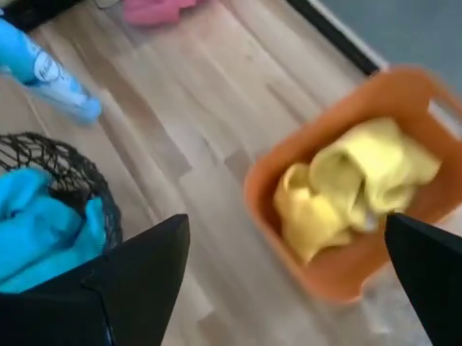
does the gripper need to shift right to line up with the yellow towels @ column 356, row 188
yes

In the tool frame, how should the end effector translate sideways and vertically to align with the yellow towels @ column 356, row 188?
right: 0.110 m and down: 0.101 m

